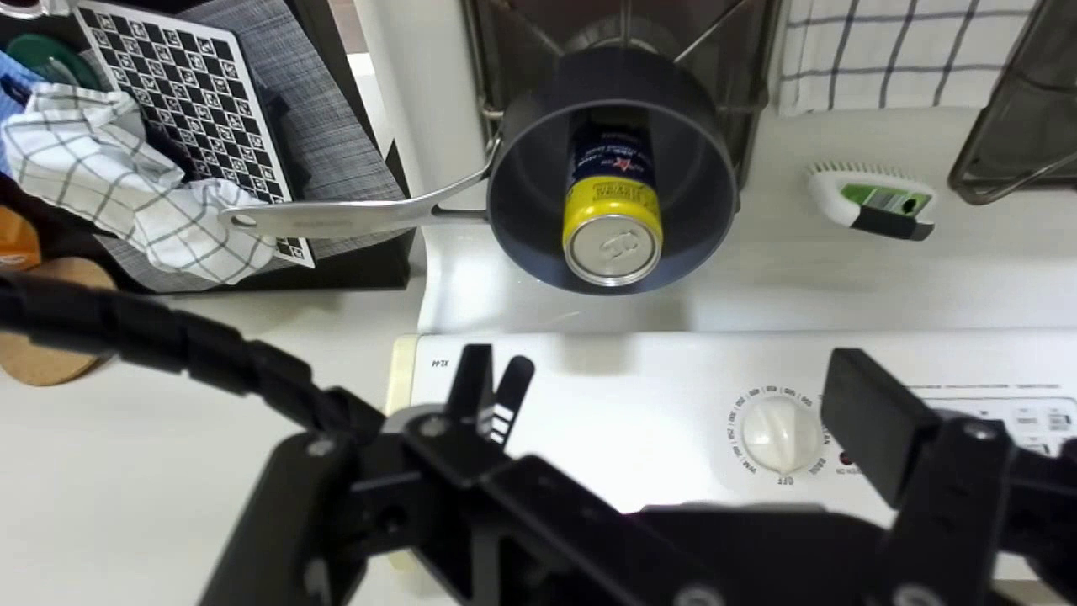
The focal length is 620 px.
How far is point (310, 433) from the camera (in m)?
0.108
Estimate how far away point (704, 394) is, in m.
0.459
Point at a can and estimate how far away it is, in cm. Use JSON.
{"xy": [611, 236], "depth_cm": 34.0}
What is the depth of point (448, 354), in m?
0.495
